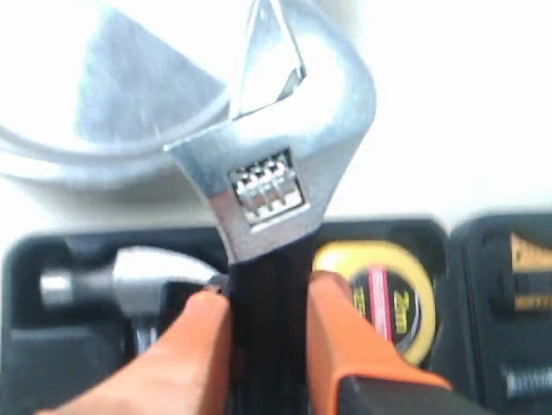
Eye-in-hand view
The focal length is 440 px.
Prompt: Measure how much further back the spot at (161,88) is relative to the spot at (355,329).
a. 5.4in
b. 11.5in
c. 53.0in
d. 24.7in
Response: a

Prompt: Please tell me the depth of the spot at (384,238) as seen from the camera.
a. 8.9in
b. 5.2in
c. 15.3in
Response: a

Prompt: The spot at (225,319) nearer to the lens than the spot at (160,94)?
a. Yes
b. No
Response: a

